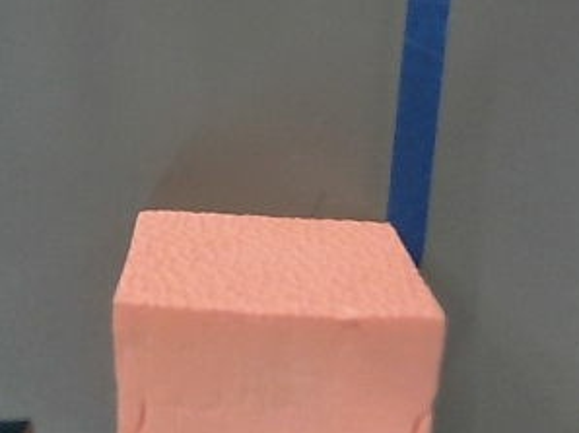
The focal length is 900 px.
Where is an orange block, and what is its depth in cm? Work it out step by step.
Position in the image: (282, 340)
Opposite edges: (118, 392), (433, 401)
Size in pixels = √((433 - 118)² + (401 - 392)²) = 315 px
Actual size ≈ 5.5 cm
Depth = focal length × actual size / size in pixels = 900 × 5.5 / 315 = 15.7 cm
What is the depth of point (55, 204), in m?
0.211
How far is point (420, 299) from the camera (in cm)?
16.5
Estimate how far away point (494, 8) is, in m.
0.206
